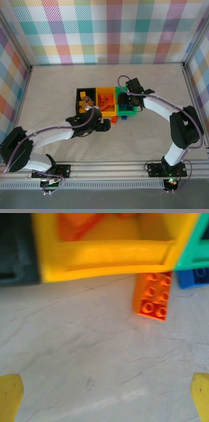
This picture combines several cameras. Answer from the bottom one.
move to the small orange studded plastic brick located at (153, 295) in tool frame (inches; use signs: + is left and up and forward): -2, 1, 3
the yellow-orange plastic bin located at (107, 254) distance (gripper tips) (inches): 4
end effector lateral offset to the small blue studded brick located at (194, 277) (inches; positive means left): -4
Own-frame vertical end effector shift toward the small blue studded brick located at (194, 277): up
